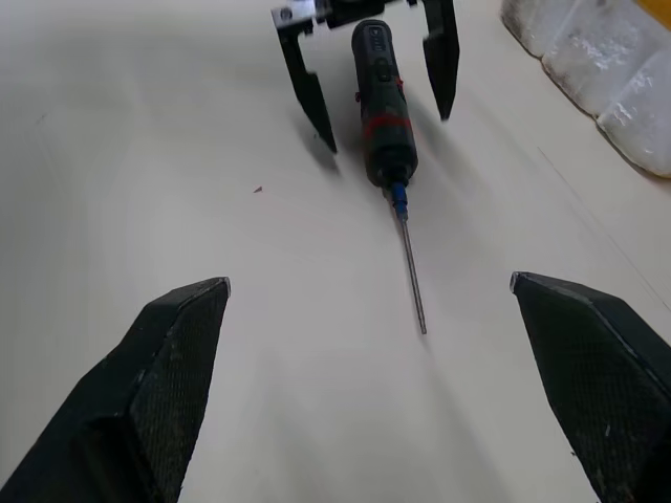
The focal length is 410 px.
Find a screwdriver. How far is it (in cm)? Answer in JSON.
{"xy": [390, 151], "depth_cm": 26.7}
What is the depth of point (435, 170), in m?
0.303
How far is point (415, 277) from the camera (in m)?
0.252
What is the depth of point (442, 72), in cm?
25.4
